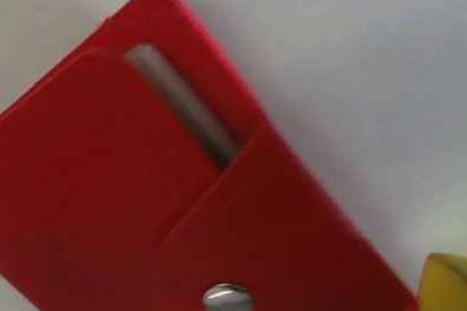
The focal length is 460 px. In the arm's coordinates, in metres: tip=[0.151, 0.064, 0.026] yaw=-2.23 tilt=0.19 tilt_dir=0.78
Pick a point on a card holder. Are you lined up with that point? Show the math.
Card holder: at (88, 195)
Spot straight below the gripper: (203, 275)
Error right in the picture ≈ -0.022 m
Error up in the picture ≈ 0.017 m
Picture right, in the arm's axes = (cos(yaw), sin(yaw)) = (cos(-2.23), sin(-2.23)) = (-0.612, -0.790)
Picture up, in the arm's axes = (-sin(yaw), cos(yaw)) = (0.790, -0.612)
Move = error right * picture right + error up * picture up = -0.022 * (-0.612, -0.790) + 0.017 * (0.790, -0.612) = (0.027, 0.007) m
Goal = tip + move = (0.151, 0.064) + (0.027, 0.007) = (0.178, 0.071) m
Distance to move = sqrt(0.027^2 + 0.007^2) = 0.028 m
Lined up (within 0.02 m)? 0.028 >= 0.02, so no
